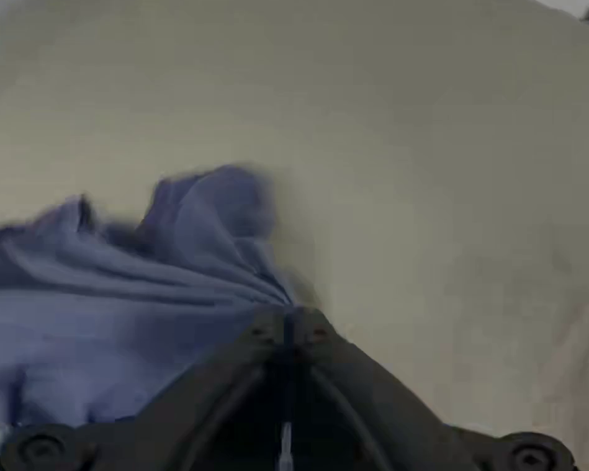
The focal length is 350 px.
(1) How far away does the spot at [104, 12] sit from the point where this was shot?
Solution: Approximately 46.9 cm.
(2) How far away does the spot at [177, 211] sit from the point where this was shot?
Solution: Approximately 27.4 cm.
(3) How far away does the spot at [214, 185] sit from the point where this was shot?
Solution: Approximately 28.6 cm.
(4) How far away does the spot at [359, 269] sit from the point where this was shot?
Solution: Approximately 28.5 cm.
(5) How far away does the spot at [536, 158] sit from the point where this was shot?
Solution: Approximately 35.7 cm.
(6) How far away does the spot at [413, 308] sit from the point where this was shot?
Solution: Approximately 27.1 cm.
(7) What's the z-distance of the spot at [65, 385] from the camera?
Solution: Approximately 20.6 cm.
